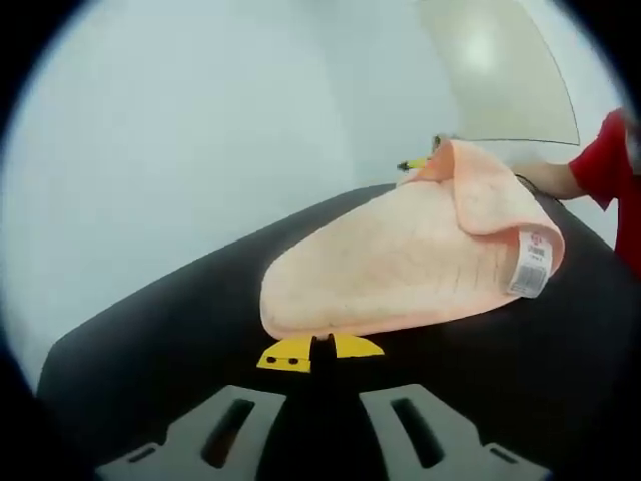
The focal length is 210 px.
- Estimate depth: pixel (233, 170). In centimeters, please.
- About 44.7 cm
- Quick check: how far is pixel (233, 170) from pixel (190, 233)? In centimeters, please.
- About 18.0 cm
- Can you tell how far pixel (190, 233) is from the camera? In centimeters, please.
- About 37.0 cm
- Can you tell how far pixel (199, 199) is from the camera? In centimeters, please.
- About 38.3 cm
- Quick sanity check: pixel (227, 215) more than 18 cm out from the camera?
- Yes
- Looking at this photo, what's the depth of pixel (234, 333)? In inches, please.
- About 5.5 in
